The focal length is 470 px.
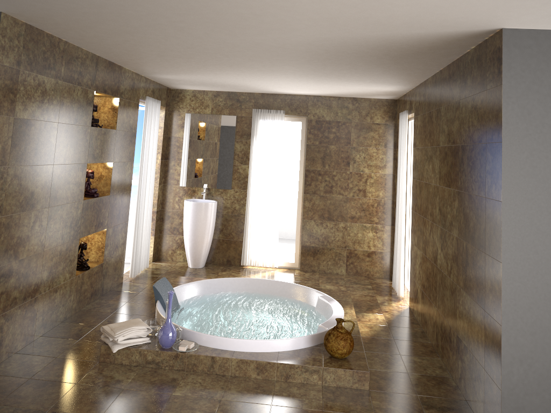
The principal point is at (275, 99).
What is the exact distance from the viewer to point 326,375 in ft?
11.0

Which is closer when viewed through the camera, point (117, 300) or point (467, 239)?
point (467, 239)

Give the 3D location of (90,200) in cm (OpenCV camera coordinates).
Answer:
(-184, 100, 463)

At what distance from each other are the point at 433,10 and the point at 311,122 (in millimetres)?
4212

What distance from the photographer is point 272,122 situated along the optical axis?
267 inches

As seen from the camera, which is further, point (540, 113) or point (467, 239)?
point (467, 239)

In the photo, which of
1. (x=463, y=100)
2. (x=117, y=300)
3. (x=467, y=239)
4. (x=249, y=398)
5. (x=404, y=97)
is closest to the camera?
(x=249, y=398)

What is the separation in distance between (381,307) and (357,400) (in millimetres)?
2114

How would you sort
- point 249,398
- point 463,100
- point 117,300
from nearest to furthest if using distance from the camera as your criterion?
1. point 249,398
2. point 463,100
3. point 117,300

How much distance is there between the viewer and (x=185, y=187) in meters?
6.81

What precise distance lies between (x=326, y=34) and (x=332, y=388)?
8.27ft

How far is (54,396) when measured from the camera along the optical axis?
300 cm

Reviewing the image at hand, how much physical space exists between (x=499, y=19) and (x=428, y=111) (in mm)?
2141

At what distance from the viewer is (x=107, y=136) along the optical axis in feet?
16.2

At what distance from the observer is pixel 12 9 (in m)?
3.15

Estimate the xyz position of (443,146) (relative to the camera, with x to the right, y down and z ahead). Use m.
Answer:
(1.49, 0.42, 4.13)

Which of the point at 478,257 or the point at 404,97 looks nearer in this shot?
the point at 478,257

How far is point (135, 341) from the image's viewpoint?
3.53 m

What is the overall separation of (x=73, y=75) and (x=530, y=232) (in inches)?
149

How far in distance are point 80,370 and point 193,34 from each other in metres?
2.58

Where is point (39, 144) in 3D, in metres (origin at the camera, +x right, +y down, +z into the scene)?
(-1.90, 0.36, 3.73)

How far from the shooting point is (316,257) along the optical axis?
6.54m

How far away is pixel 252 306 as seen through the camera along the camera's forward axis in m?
4.70
